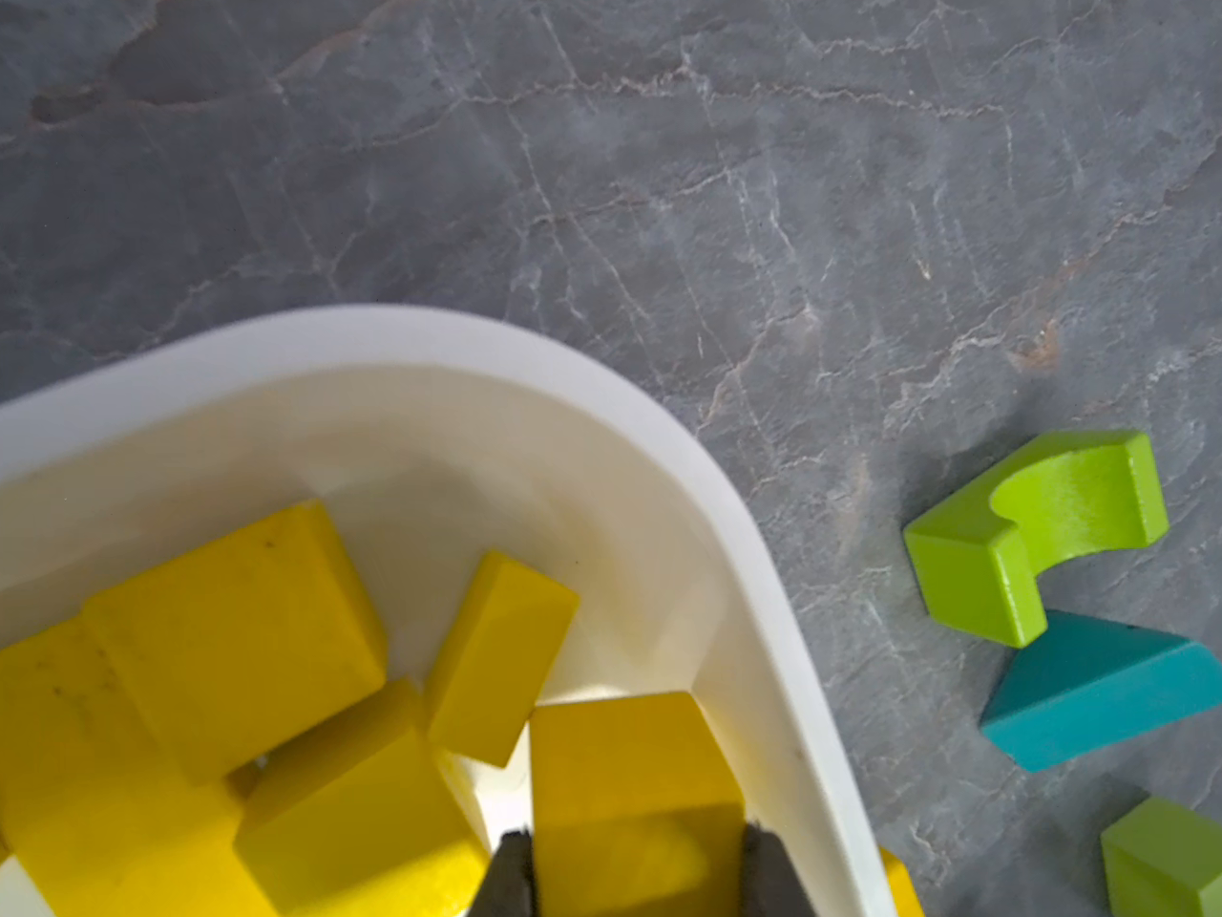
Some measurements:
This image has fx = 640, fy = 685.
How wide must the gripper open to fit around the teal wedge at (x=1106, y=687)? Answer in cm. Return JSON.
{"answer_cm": 3.5}
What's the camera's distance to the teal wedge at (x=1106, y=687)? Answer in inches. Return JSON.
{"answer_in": 6.8}
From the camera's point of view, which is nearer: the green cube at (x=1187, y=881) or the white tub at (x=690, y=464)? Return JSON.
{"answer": "white tub"}
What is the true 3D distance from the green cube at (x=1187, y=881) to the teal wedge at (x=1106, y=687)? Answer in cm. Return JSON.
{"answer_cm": 7.3}
